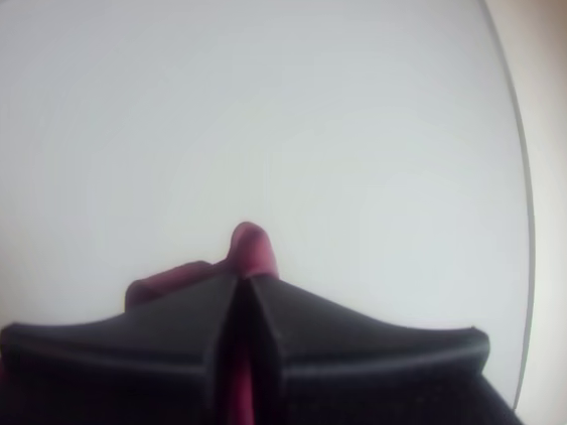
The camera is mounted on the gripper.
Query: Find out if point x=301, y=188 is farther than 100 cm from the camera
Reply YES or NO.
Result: NO
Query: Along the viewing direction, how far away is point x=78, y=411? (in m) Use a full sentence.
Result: Relative to the camera, point x=78, y=411 sits at a depth of 0.032 m.
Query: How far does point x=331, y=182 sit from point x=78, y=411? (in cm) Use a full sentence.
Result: Going straight from point x=78, y=411 to point x=331, y=182 covers 56.4 cm.
